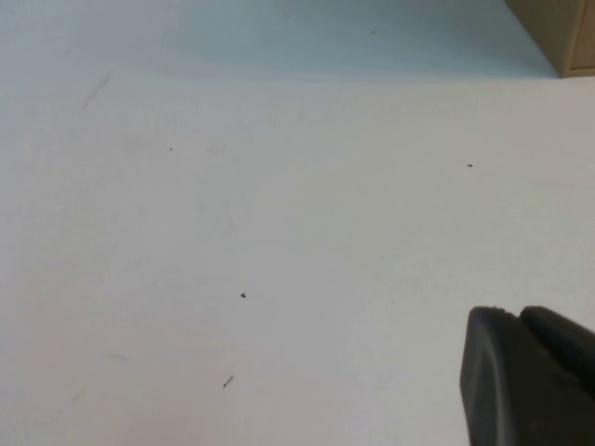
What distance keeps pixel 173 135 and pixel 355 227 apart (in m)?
0.15

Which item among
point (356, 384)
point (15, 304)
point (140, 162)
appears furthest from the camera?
point (140, 162)

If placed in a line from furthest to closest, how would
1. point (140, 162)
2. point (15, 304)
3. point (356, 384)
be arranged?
1. point (140, 162)
2. point (15, 304)
3. point (356, 384)

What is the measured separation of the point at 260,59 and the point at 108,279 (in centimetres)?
22.3

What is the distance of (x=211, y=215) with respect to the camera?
30.6cm

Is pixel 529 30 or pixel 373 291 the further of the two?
pixel 529 30

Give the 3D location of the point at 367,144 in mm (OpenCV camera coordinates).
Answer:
(46, -51, 336)

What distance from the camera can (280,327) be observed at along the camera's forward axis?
0.819ft

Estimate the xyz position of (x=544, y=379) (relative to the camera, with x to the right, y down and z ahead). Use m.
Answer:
(0.038, 0.022, 0.085)

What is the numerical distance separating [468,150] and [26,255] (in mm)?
249

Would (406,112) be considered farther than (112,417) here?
Yes

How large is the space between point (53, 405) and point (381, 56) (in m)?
0.31

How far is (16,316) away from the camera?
271 millimetres

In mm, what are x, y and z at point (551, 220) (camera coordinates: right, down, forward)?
(127, -5, 277)

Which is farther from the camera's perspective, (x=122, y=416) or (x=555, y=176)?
(x=555, y=176)

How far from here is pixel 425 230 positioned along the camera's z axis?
0.28 meters

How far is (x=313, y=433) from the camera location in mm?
214

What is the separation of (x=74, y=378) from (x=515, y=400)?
0.21 m

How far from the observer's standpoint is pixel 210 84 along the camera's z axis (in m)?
0.41

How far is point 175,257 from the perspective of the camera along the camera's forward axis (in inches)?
11.28

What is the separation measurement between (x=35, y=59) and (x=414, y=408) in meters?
0.41

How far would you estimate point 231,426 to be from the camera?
0.721 feet

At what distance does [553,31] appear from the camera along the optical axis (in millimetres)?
358
